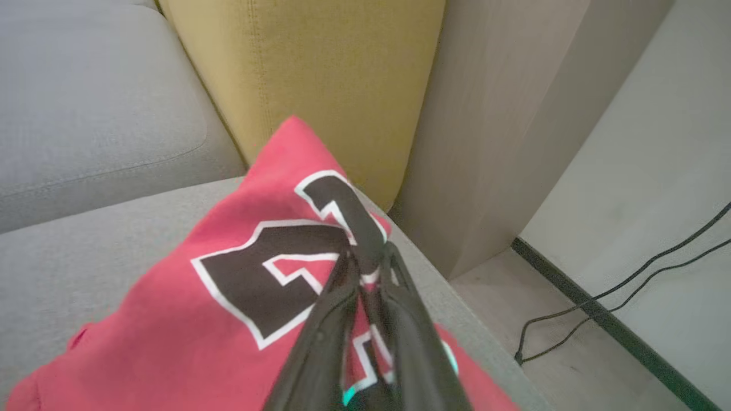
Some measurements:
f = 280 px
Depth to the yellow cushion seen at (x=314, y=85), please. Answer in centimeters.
~36.8 cm

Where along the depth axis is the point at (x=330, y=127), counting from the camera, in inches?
~16.6 in

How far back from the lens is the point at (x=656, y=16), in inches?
~14.3 in

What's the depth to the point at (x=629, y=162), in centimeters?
~50.5 cm

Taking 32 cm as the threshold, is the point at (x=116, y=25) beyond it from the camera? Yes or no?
yes

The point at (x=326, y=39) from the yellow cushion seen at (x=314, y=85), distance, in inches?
~2.2 in

